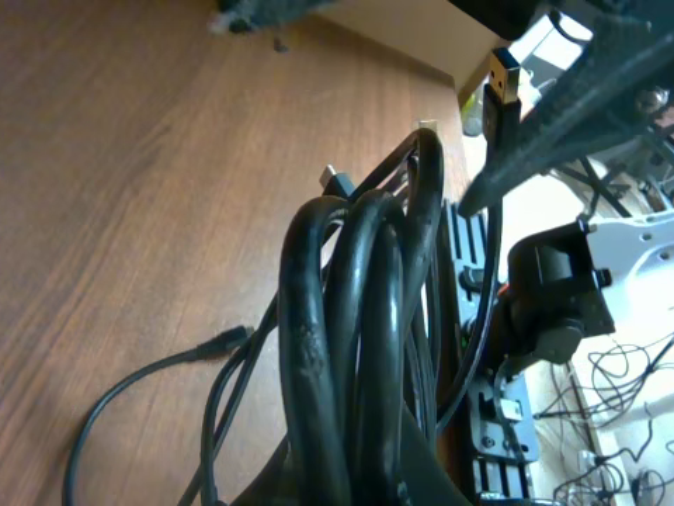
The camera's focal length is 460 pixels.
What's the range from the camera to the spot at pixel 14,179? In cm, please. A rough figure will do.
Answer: It's roughly 39 centimeters from the lens.
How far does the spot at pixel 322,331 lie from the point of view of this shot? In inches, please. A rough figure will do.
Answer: Around 3 inches.
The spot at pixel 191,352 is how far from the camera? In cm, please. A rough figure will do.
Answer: About 36 centimeters from the camera.
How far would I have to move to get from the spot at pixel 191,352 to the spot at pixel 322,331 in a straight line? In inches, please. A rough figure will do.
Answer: Roughly 12 inches.
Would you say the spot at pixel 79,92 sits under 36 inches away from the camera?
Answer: yes
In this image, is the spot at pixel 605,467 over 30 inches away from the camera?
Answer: yes
